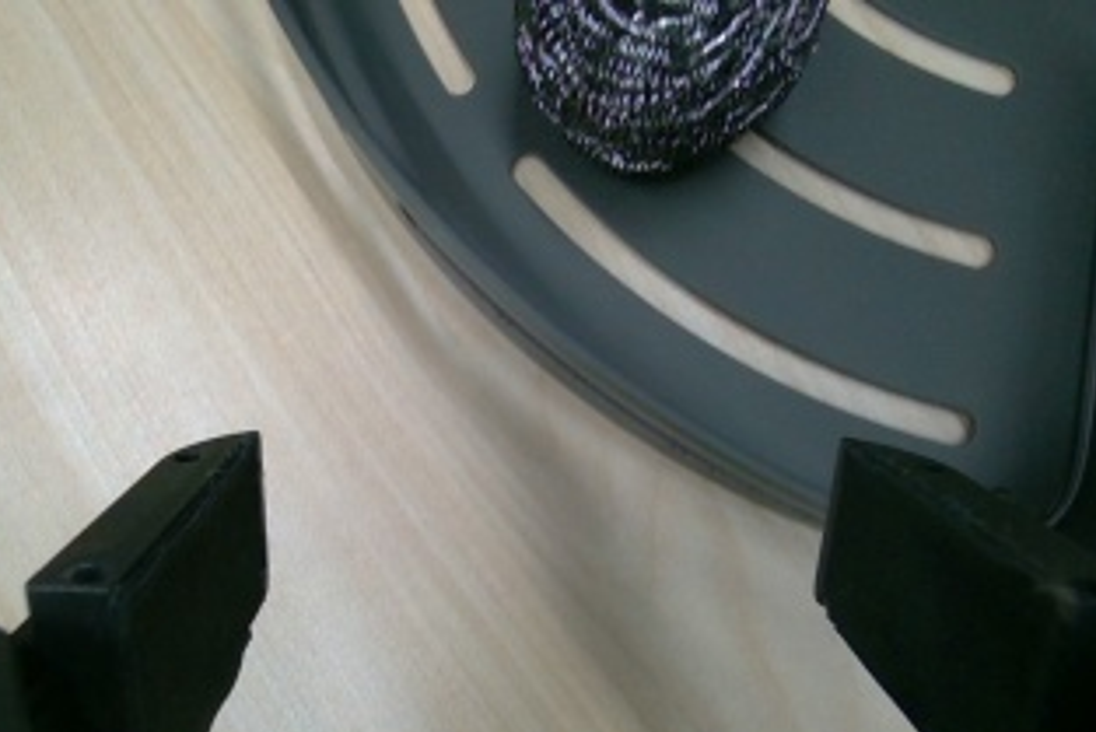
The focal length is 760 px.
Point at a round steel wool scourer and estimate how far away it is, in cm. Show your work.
Location: (656, 75)
Opposite edges: (530, 87), (793, 87)
Size in pixels = 793 - 530 = 263 px
Physical size: about 5.3 cm
Distance = focal length * physical size / size in pixels = 760 * 5.3 / 263 = 15.3 cm
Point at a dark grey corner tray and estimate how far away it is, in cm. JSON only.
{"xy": [1055, 341], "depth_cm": 16.7}
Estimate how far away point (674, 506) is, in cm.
17.1
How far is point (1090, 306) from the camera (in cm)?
16.7
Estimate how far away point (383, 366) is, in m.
0.179
